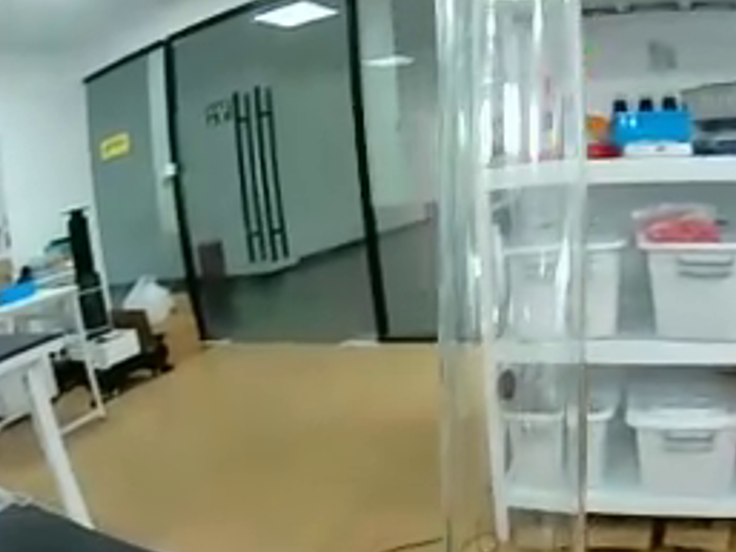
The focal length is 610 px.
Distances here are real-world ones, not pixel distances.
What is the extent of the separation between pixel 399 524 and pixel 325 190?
7.799 feet

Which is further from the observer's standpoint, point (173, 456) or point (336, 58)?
point (336, 58)

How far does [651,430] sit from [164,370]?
10.778ft

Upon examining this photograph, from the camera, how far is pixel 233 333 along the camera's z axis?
4291 millimetres

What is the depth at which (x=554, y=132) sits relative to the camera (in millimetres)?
92

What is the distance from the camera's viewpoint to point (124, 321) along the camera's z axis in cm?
387.1

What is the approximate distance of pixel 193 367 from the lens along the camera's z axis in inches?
149.03

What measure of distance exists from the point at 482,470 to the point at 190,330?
4.25m

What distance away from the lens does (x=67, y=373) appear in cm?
378.3

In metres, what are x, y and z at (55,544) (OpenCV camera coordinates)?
(-0.293, 0.215, 0.449)

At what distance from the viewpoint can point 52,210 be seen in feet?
14.63

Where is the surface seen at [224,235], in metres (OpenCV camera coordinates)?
(-1.008, -0.293, 4.159)

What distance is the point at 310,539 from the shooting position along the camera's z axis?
1.74 metres

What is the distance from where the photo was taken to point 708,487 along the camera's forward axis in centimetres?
124.6

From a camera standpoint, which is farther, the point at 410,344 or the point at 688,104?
the point at 410,344

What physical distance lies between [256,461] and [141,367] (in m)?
1.77

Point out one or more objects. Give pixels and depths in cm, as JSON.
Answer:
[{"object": "test tube", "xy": [514, 353], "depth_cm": 9.0}]

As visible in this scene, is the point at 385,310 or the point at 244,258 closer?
the point at 385,310
